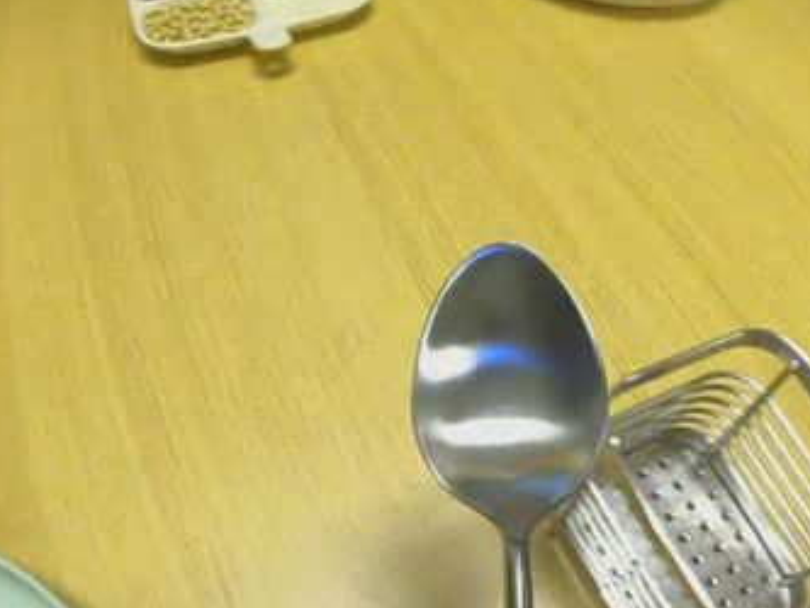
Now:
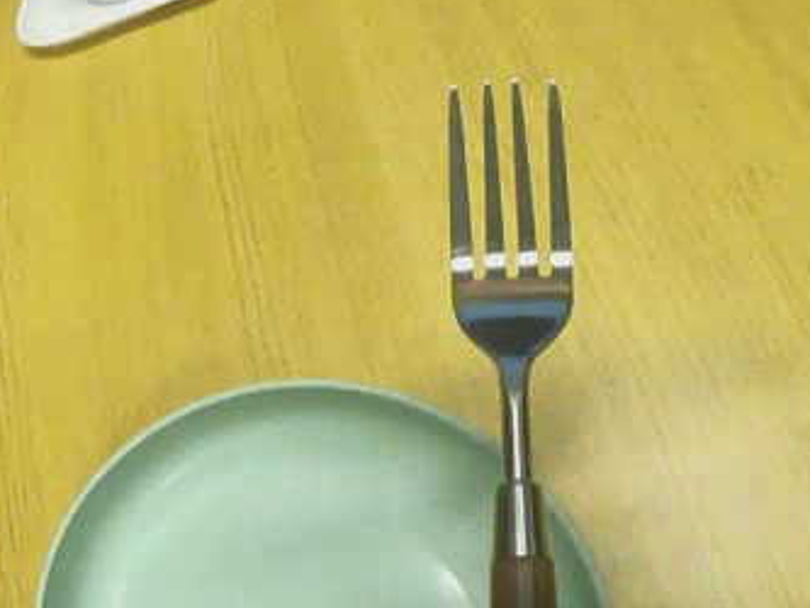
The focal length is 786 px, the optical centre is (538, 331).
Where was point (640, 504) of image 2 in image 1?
out of view
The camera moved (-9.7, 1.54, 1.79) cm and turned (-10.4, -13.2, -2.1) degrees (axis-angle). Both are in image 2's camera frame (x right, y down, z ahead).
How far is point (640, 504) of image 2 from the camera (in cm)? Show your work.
Match in image 1: out of view, so can't triangulate
Depth by eye ≈ 25.4 cm
